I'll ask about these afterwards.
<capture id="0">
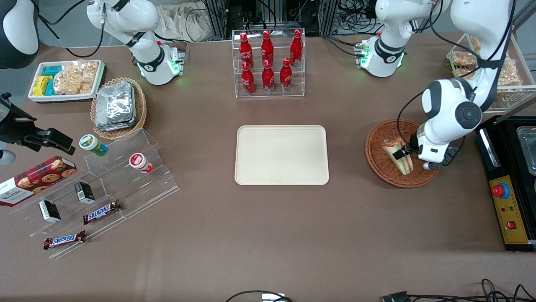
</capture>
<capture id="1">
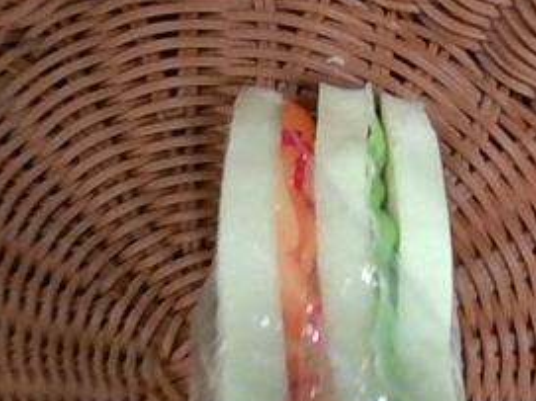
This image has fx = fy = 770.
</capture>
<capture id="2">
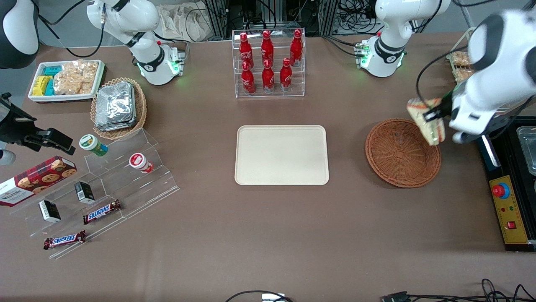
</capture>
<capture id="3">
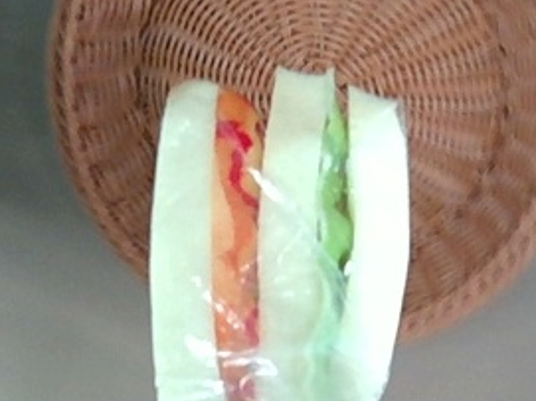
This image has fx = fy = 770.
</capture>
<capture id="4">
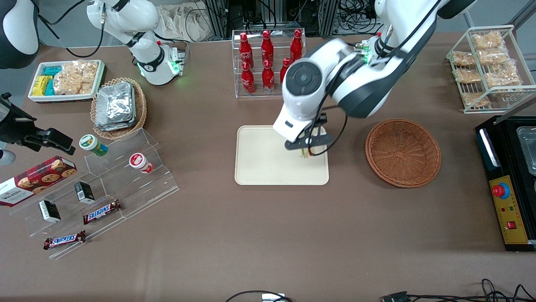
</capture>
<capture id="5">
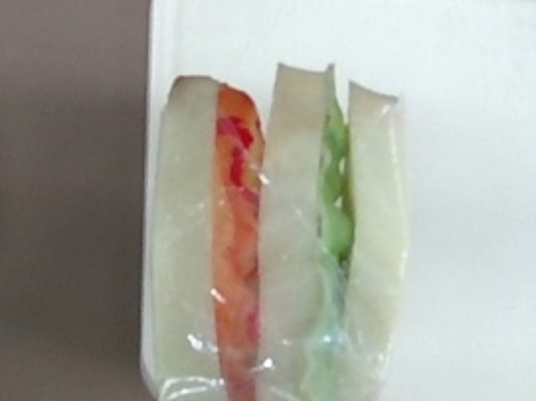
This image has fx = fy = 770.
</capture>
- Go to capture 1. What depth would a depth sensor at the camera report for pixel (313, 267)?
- 0.157 meters
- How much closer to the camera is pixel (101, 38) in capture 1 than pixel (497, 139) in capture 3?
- 0.230 meters
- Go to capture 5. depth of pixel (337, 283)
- 0.144 meters
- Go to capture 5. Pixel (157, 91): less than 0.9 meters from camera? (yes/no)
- yes
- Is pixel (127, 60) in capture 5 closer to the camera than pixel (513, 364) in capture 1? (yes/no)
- no
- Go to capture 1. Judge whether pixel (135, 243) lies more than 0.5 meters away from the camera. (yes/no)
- no
